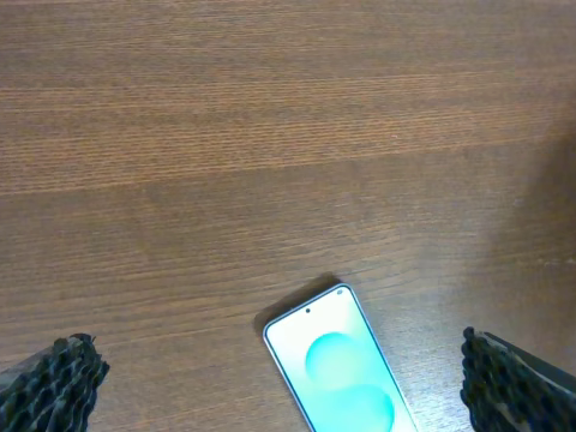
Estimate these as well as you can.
Say whether the arm needs to shift left or right to align with the phone.
=> right
How far should I advance the hand so its fingertips are level with the phone? Measure in inches. Just the number.
=> 5.3
